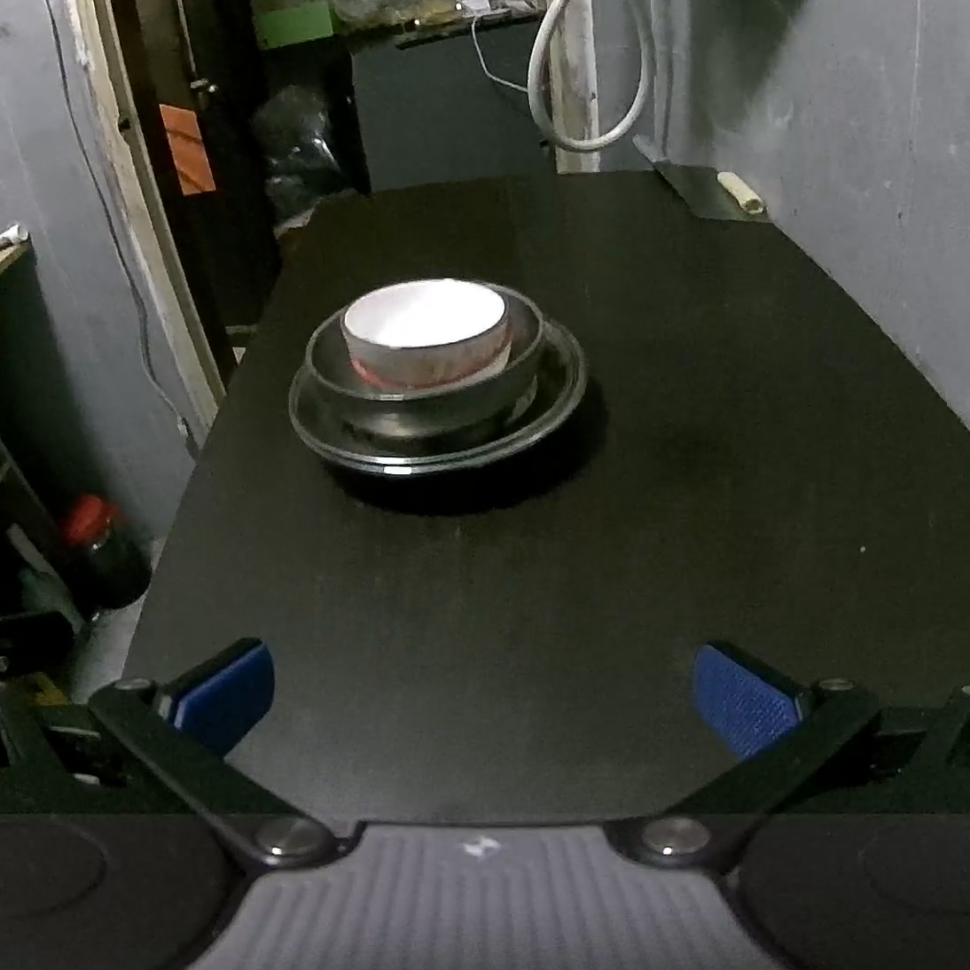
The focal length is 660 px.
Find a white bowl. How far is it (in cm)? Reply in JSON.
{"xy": [428, 332], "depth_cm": 31.6}
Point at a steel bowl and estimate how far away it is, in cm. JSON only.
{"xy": [433, 412], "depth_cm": 31.3}
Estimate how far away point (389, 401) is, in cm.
30.9
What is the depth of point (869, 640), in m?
0.244
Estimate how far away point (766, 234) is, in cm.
55.5
